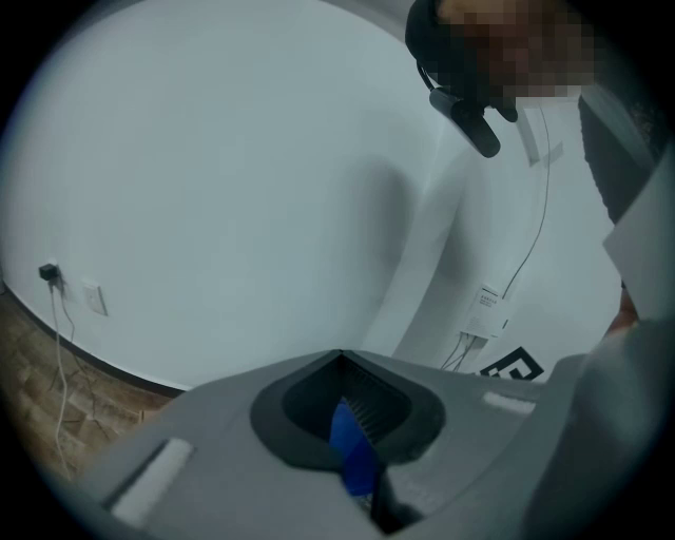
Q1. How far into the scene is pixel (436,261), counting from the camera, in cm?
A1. 34.0 cm

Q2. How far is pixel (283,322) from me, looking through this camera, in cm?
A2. 36.8 cm

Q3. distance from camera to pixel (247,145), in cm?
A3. 21.7 cm

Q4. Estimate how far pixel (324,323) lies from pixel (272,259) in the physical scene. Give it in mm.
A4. 215 mm

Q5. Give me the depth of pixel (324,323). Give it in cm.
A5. 41.3 cm

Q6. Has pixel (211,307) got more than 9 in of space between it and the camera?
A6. yes

